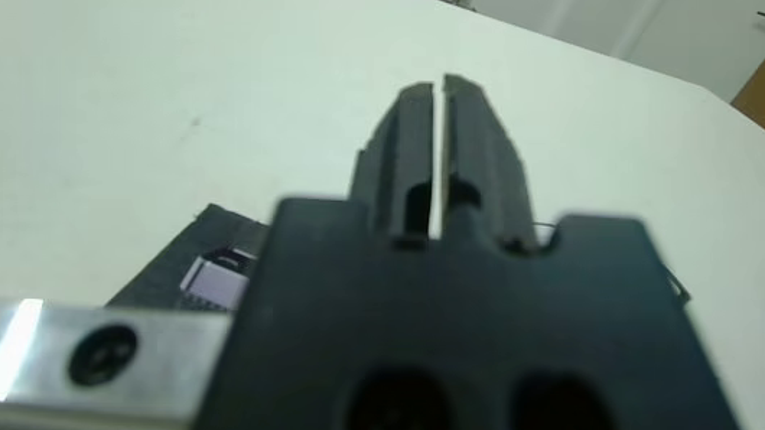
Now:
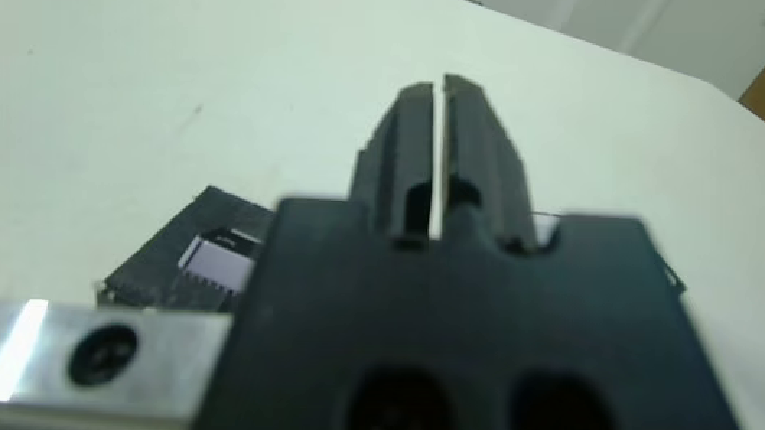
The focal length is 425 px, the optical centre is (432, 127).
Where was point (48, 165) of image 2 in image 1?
[45, 183]
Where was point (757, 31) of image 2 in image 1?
[748, 34]
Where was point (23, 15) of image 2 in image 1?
[18, 29]
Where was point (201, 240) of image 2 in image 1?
[203, 261]
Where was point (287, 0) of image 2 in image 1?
[284, 10]
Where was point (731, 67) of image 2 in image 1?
[723, 71]
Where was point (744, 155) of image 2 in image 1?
[739, 159]
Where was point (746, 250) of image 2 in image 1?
[746, 256]
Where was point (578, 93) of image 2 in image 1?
[574, 99]
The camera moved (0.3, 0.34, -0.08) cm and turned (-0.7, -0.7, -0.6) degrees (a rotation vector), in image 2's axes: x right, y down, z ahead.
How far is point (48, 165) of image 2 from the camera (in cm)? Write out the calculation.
Same point in image 1: (45, 183)
Lens distortion: small
Corrected for the turn = (45, 183) rotated by (0.7, 0.7, 0.6) degrees = (54, 173)
Disparity in y = 173 - 165 = 8 px, too small to triangulate
Depth by eye ≈ 17.4 cm
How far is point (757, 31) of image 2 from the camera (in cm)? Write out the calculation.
Same point in image 1: (748, 34)
Lens distortion: small
Corrected for the turn = (748, 34) rotated by (0.7, 0.7, 0.6) degrees = (758, 31)
Disparity in x = 758 - 757 = 1 px, too small to triangulate
Depth by eye ≈ 224.5 cm
